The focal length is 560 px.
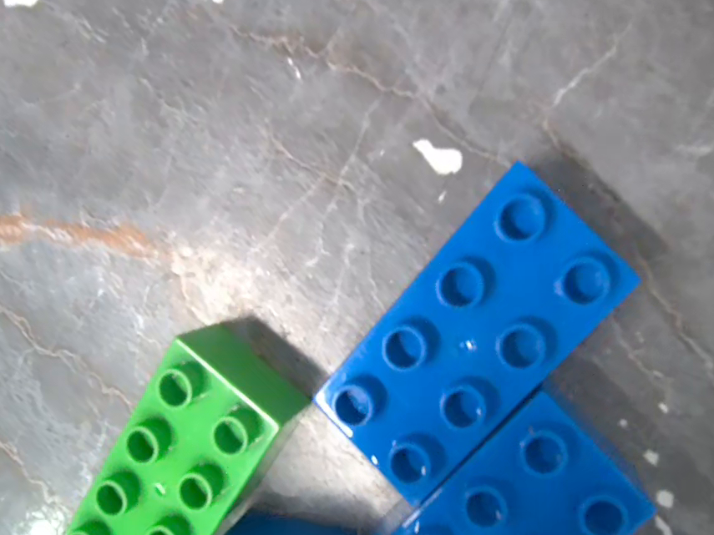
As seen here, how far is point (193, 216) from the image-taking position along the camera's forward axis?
14.9cm

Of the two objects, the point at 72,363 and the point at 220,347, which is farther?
the point at 72,363

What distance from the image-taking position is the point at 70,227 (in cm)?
15.9

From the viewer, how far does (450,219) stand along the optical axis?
13.0 cm

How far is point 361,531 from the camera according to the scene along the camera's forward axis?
0.142 meters

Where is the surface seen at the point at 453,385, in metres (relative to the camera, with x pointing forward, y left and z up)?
(0.110, -0.019, -0.022)

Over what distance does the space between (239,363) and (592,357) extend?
83mm

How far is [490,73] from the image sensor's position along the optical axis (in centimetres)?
12.6

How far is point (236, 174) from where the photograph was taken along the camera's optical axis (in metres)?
0.145

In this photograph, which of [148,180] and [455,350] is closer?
[455,350]

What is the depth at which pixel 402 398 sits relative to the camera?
117mm

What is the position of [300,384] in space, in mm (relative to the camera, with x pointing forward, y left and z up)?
(144, 14, -28)

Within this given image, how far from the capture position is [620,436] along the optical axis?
0.122 meters

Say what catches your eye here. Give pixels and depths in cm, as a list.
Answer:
- blue building block [479, 362]: 11.1 cm

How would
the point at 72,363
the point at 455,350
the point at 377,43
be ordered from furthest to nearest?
1. the point at 72,363
2. the point at 377,43
3. the point at 455,350

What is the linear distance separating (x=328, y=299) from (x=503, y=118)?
0.185 ft

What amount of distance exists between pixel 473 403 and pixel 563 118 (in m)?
0.060

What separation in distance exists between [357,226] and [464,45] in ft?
0.146
